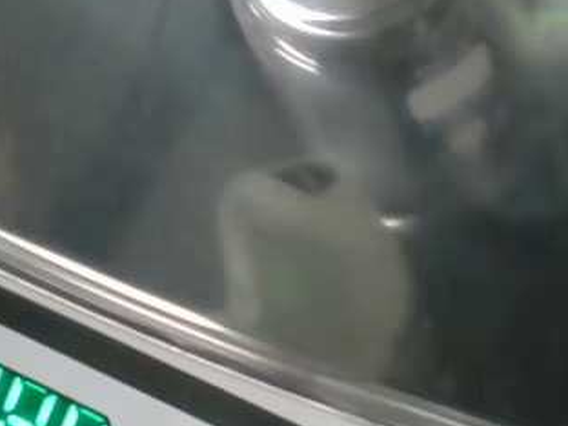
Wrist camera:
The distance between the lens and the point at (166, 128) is 17.6 cm.
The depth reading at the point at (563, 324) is 15.4 cm.
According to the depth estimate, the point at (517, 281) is 15.8 cm from the camera.
